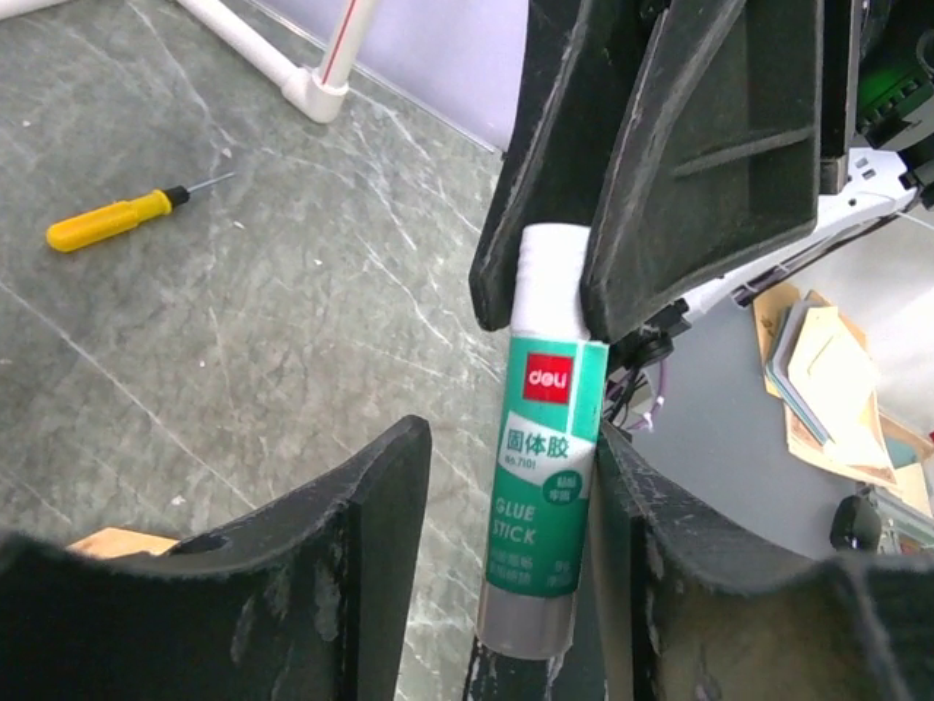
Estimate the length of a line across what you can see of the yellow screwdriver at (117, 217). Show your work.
Physical size ~ 14.9 cm
Endpoints: (49, 242), (233, 175)
Apparent size = sqrt((233 - 49)**2 + (242 - 175)**2) = 196 px
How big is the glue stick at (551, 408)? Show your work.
Physical size ~ 8.1 cm
Endpoints: (523, 657), (572, 225)
Apparent size = sqrt((572 - 523)**2 + (657 - 225)**2) = 435 px
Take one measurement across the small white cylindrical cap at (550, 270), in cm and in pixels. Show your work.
Physical size ~ 2.1 cm
Endpoints: (550, 224), (550, 338)
Apparent size = 338 - 224 = 114 px
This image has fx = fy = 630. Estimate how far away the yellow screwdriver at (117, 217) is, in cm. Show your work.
Depth = focal length * physical size / apparent size = 630 * 14.9 / 196 = 47.9 cm
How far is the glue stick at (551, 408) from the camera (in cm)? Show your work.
Depth = focal length * physical size / apparent size = 630 * 8.1 / 435 = 11.7 cm
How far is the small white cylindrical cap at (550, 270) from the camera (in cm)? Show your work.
Depth = focal length * physical size / apparent size = 630 * 2.1 / 114 = 11.6 cm
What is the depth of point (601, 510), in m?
0.112
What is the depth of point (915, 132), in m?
0.268
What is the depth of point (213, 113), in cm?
54.7
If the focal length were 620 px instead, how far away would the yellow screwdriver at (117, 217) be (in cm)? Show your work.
Depth = focal length * physical size / apparent size = 620 * 14.9 / 196 = 47.1 cm
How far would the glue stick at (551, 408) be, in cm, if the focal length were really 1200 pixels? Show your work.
Depth = focal length * physical size / apparent size = 1200 * 8.1 / 435 = 22.3 cm
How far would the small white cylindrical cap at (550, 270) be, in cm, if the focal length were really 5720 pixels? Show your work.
Depth = focal length * physical size / apparent size = 5720 * 2.1 / 114 = 105.4 cm
